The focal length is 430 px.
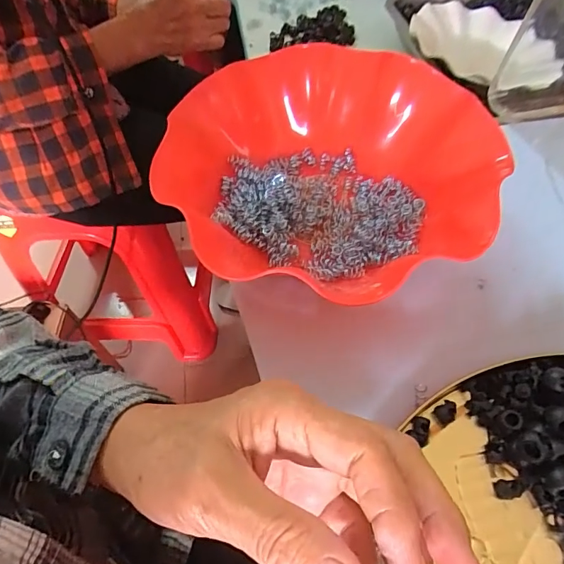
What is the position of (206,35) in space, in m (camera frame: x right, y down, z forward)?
(-0.105, -0.343, 0.601)

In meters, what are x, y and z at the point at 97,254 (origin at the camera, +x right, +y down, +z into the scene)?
(-0.520, -0.077, 1.217)

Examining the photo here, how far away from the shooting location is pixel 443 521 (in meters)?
0.150

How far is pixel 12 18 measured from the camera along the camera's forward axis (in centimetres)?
55.3

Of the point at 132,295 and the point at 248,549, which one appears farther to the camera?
the point at 132,295

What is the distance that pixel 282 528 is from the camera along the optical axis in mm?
146

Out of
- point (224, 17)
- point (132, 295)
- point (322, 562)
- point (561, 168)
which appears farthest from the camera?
point (132, 295)

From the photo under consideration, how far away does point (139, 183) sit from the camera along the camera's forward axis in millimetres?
648

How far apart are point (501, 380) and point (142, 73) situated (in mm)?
592

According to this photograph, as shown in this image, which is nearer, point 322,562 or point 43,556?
point 322,562

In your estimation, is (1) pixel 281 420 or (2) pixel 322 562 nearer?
(2) pixel 322 562

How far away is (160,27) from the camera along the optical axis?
1.796 ft

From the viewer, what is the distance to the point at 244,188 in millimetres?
328

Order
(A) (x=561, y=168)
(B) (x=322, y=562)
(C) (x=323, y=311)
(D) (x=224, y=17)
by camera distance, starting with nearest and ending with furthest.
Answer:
1. (B) (x=322, y=562)
2. (C) (x=323, y=311)
3. (A) (x=561, y=168)
4. (D) (x=224, y=17)

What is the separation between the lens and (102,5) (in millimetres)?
693

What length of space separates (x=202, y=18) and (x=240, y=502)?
623 mm

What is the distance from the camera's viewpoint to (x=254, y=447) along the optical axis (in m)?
0.169

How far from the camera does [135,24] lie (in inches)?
21.87

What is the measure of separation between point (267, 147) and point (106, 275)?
3.199 feet

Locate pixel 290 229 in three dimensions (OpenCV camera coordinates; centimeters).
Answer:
(0.6, -3.9, 32.4)

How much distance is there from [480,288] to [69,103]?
1.758 feet

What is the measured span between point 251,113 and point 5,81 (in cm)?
33.3

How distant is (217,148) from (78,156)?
0.380 m
